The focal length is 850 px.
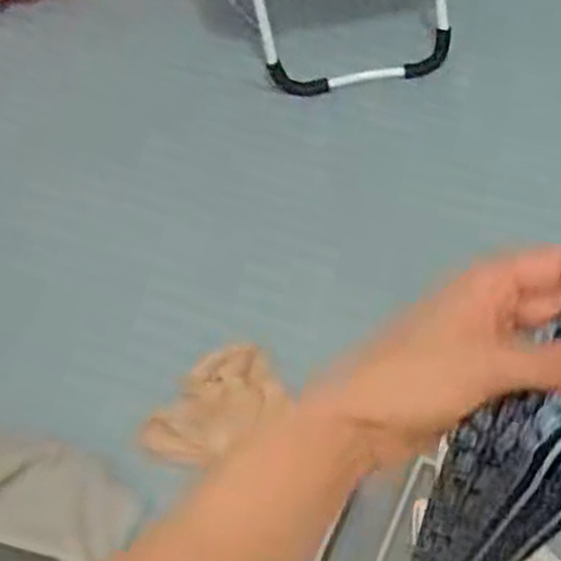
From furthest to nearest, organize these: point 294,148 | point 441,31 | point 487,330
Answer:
point 294,148 > point 441,31 > point 487,330

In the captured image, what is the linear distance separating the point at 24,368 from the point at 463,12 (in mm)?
992

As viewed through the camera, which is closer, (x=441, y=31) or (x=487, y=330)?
(x=487, y=330)

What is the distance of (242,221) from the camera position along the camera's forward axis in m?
1.530

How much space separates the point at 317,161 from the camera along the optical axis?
1.451m

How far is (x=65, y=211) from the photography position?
1.606 meters

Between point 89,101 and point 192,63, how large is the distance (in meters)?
0.207

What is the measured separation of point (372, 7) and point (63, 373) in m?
0.856

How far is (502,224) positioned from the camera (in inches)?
52.22

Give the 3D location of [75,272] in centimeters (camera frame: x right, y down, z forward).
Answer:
(-37.7, -1.7, 160.8)

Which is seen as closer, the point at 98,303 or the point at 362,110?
the point at 362,110

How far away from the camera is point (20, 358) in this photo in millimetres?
1591

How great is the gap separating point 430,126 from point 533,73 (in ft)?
0.602

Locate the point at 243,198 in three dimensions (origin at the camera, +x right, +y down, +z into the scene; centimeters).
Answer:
(-6.6, -14.8, 152.5)

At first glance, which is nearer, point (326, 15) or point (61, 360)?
point (326, 15)

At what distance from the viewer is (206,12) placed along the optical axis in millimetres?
1457

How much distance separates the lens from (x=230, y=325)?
1.535m

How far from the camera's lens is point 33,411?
5.155 ft

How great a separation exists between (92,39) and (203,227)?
39.2 centimetres

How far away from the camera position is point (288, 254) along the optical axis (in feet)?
4.944

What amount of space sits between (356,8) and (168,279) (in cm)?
60.2

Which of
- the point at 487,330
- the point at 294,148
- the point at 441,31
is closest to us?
the point at 487,330

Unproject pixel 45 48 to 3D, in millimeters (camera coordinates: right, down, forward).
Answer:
(-424, -421, 1542)
